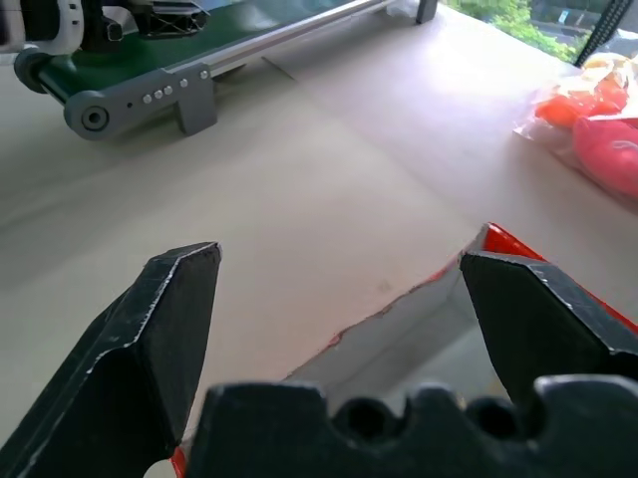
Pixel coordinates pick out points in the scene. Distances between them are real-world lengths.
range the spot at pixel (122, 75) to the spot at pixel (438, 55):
39.5 centimetres
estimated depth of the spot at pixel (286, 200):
34.3 centimetres
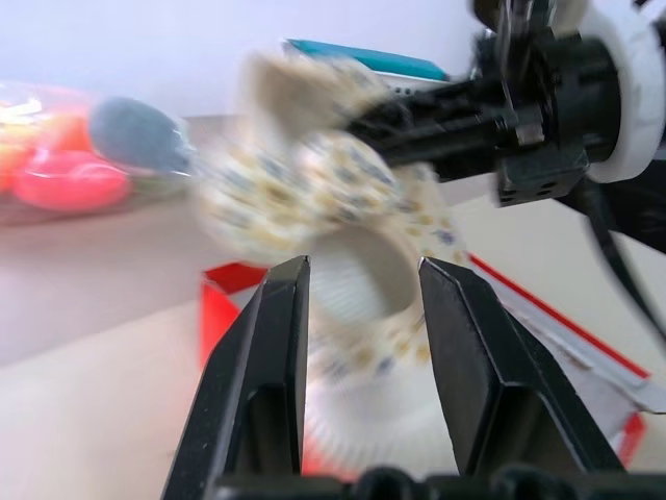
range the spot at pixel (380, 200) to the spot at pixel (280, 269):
7.1 centimetres
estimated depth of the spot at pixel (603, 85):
14.0 centimetres
